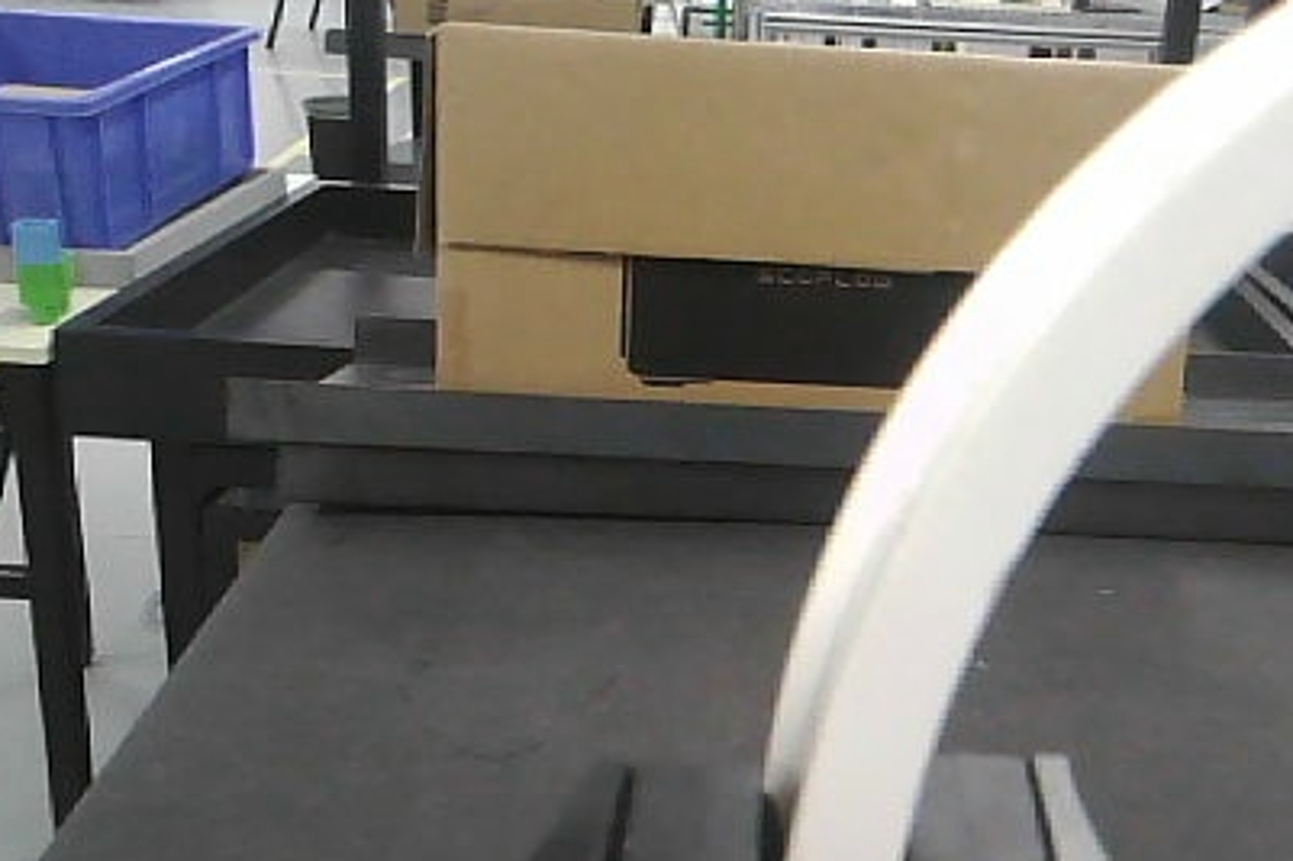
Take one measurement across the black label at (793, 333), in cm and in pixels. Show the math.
Actual size: about 7.3 cm
Endpoints: (793, 381), (795, 265)
Apparent size = sqrt((795 - 793)^2 + (381 - 265)^2) = 116 px
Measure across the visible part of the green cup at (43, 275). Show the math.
Actual size: about 8.8 cm
Endpoints: (43, 220), (43, 324)
Apparent size = 324 - 220 = 104 px
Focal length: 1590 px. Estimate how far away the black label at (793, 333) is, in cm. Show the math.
Distance = focal length * actual size / apparent size = 1590 * 7.3 / 116 = 100.1 cm
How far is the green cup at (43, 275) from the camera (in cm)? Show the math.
Distance = focal length * actual size / apparent size = 1590 * 8.8 / 104 = 134.5 cm
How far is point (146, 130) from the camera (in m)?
1.559
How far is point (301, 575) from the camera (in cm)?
90.8
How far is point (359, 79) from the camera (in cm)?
187.5
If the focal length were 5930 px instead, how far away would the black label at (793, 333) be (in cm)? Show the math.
Distance = focal length * actual size / apparent size = 5930 * 7.3 / 116 = 373.2 cm
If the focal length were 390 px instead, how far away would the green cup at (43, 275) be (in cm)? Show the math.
Distance = focal length * actual size / apparent size = 390 * 8.8 / 104 = 33.0 cm
